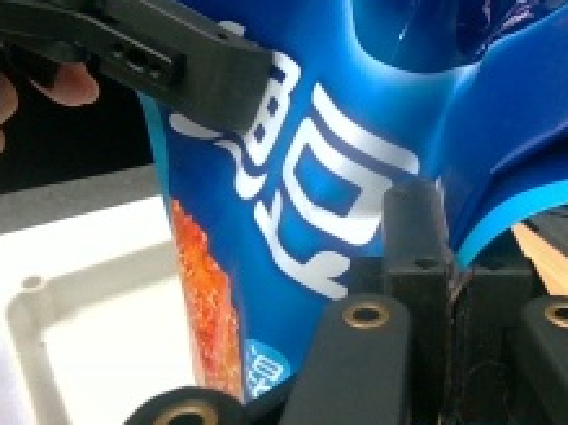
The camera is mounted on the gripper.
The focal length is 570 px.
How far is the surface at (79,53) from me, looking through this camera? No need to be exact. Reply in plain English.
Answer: The surface at (79,53) sits about 14 centimeters away.
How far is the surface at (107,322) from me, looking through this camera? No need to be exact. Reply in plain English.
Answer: The surface at (107,322) sits about 43 centimeters away.
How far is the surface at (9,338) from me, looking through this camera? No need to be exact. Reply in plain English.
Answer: The surface at (9,338) sits about 39 centimeters away.
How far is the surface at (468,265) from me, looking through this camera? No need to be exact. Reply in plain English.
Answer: The surface at (468,265) sits about 8 centimeters away.
